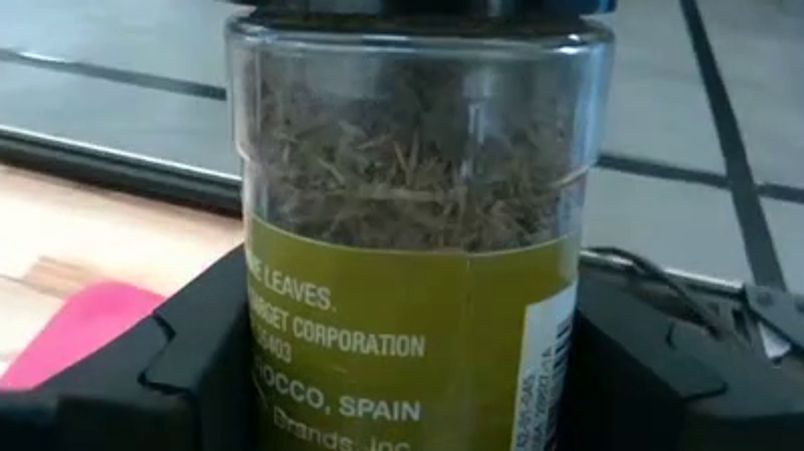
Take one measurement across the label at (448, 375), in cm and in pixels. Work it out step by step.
Actual size ≈ 3.5 cm
Edges: (253, 363), (561, 382)
Size in the image = √((561 − 253)² + (382 − 363)²) = 309 px
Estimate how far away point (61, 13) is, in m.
2.87
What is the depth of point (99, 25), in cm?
275.6
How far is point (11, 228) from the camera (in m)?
0.45
